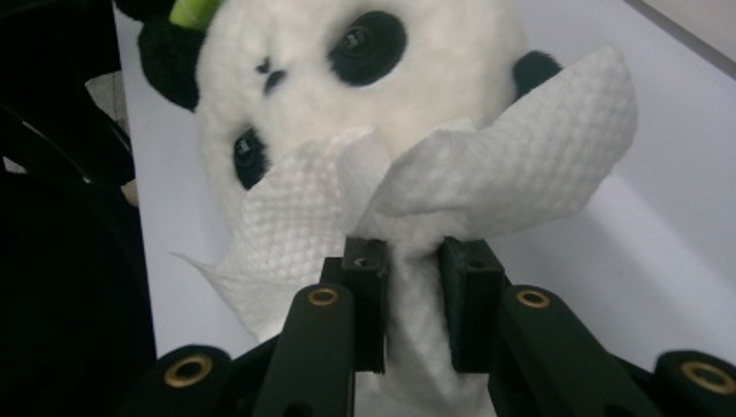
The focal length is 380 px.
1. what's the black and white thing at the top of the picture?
it's a fluffy panda plush.
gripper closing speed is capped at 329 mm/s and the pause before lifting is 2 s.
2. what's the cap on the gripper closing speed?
329 mm/s
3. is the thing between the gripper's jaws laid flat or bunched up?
bunched up
4. Is the bunched white wipe located at <486, 185> at a shallower depth than the toy panda located at <348, 79>?
Yes.
5. What depth does the camera see the surface at <21, 313> at (centimeters)?
It's roughly 25 cm from the lens.
6. how far is it the toy panda located at <348, 79> to the bunched white wipe located at <486, 185>
In centimeters, please.
Around 5 cm.
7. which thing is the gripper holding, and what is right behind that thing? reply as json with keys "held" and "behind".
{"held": "white wipe", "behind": "panda plush"}
8. How far away from the viewer does the surface at <384, 292> sit (centimeters)?
It's 8 cm away.
